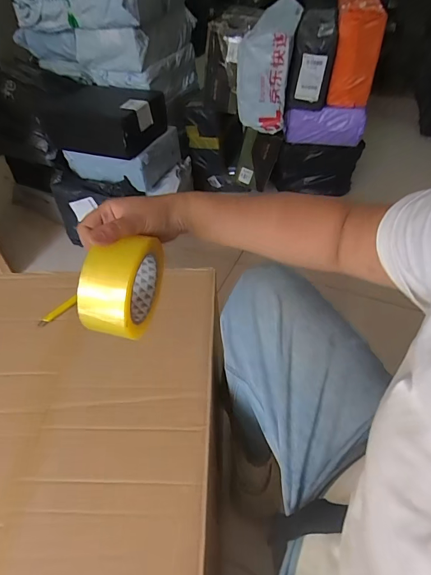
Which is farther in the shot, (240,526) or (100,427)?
(240,526)

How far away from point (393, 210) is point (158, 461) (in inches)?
17.58

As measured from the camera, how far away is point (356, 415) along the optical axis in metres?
0.46

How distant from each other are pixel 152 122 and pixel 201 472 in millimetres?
1087

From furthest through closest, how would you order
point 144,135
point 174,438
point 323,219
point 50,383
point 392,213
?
point 144,135 > point 50,383 > point 174,438 > point 323,219 > point 392,213

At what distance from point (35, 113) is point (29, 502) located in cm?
124.7

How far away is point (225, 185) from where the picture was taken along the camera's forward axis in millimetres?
1606

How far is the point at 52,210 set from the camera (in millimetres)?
1497

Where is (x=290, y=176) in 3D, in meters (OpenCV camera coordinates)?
(0.300, -0.448, 1.522)

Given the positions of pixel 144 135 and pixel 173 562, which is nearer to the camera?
pixel 173 562

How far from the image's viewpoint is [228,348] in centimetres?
58.0

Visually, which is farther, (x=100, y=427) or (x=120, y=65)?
(x=120, y=65)

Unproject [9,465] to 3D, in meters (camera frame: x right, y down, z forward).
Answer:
(-0.302, 0.261, 0.551)

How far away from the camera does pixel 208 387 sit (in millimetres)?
640

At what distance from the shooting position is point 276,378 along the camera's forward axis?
507 millimetres

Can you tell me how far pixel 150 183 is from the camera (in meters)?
1.32

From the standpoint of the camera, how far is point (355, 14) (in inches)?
45.14

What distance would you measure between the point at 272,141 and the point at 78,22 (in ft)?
2.48

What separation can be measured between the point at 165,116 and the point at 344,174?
0.73m

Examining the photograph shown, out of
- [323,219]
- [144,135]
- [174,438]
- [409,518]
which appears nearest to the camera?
[409,518]

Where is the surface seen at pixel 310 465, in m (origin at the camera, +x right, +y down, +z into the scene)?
(0.111, 0.210, 0.447)

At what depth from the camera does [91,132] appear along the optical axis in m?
1.22

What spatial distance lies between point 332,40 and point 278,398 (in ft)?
3.75
